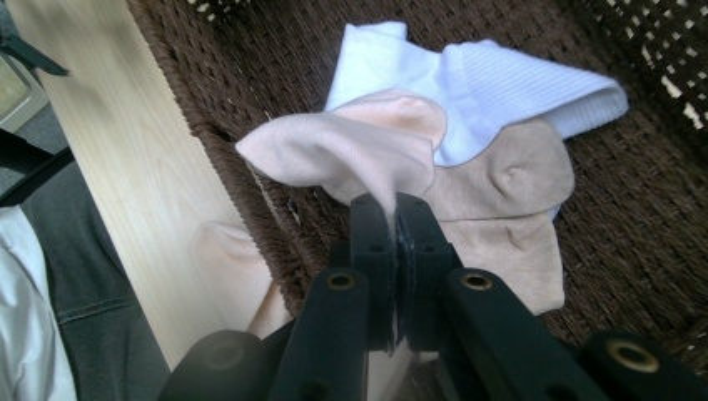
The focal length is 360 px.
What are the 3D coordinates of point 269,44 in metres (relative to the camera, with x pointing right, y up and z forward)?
(-0.069, 0.129, 0.299)

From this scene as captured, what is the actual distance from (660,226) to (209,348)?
28.0 centimetres

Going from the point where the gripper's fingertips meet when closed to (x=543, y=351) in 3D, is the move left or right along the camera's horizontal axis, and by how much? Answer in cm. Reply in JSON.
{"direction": "right", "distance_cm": 1.9}

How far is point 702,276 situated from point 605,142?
3.91 inches

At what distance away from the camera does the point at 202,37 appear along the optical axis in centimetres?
25.2

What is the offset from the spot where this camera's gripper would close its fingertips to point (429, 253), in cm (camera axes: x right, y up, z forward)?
(0.8, -0.5, -3.3)

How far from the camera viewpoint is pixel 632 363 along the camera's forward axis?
0.05 meters

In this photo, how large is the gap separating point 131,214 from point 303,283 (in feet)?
0.71

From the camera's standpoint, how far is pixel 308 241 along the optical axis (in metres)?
0.21

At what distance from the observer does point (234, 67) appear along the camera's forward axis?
0.30 metres

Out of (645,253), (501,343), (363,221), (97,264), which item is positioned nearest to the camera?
(501,343)

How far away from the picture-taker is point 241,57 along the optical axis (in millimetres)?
302

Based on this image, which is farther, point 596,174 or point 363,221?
point 596,174

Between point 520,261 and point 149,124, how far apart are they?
1.030 feet

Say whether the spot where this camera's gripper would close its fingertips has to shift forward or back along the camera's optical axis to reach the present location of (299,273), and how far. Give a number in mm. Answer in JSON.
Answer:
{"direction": "forward", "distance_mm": 60}

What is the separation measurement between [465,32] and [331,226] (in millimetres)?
176

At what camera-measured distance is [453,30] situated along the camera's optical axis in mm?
274

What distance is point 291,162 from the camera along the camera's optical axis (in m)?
0.16

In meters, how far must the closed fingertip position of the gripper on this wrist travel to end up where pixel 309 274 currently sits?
0.08

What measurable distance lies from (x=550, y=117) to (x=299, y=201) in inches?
6.76

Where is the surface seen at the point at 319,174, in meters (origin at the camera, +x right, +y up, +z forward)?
(-0.015, 0.011, 0.160)

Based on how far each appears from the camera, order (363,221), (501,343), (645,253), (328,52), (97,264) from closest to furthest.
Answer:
(501,343) → (363,221) → (645,253) → (328,52) → (97,264)

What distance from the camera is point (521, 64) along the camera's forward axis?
233 mm

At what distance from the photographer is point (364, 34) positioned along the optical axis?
271 mm

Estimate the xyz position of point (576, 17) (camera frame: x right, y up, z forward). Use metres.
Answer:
(0.160, 0.131, 0.258)

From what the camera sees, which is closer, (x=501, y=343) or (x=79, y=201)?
(x=501, y=343)
